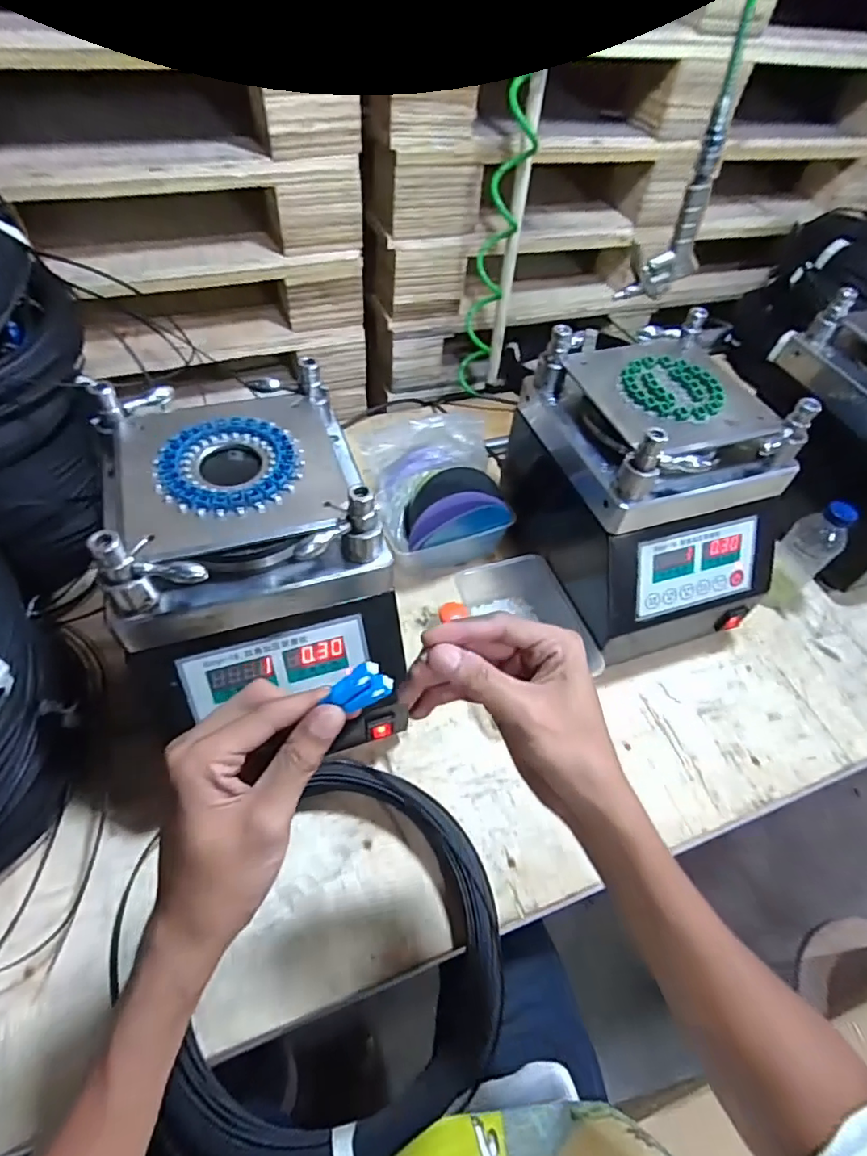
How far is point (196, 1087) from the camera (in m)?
0.458
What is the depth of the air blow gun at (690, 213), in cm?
57.2
